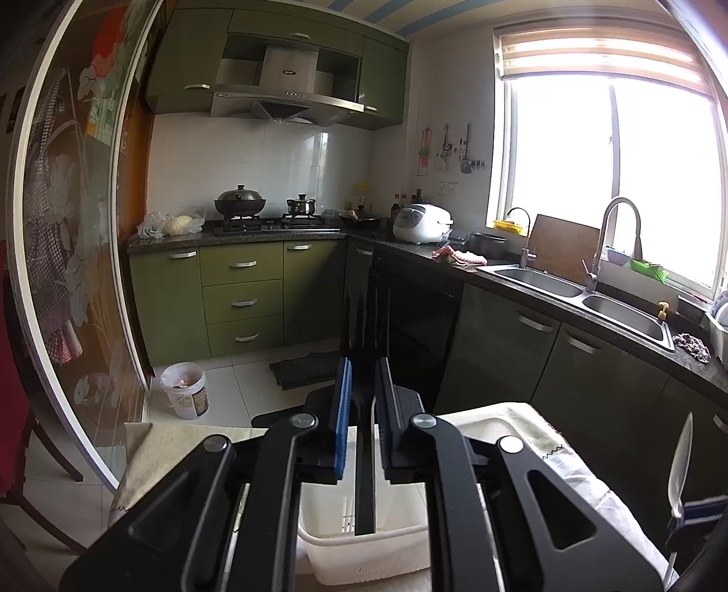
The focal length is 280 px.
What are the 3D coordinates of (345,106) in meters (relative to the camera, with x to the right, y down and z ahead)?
(-0.110, -1.155, 1.436)

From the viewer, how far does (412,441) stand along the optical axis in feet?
0.245

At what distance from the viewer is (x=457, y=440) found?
0.069m

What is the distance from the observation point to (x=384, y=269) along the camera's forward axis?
4.572ft

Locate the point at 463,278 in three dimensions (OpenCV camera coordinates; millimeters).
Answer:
(365, -66, 986)

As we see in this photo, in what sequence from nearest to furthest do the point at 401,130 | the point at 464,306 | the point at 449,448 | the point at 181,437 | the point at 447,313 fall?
the point at 449,448, the point at 181,437, the point at 464,306, the point at 447,313, the point at 401,130

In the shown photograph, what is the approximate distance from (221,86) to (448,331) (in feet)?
5.463

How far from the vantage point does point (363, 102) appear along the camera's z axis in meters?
1.581

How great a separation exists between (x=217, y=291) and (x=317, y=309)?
637 mm

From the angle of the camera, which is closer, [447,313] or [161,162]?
[447,313]

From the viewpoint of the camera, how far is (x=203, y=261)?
127.2cm

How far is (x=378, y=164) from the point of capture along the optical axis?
207.6 centimetres

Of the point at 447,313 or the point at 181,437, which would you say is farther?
the point at 447,313

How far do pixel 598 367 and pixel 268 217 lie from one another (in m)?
1.984

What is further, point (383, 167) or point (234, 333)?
point (383, 167)

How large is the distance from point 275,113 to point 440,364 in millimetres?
1738

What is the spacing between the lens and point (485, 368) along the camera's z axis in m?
0.945

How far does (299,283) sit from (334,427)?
1592mm

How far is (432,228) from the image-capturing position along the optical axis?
4.680 ft

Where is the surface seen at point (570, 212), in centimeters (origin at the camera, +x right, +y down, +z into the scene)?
(107.2, -43.6, 112.6)

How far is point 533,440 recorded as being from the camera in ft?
1.053

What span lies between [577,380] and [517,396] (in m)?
0.242

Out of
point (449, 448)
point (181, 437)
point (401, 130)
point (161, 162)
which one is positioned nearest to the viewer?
point (449, 448)
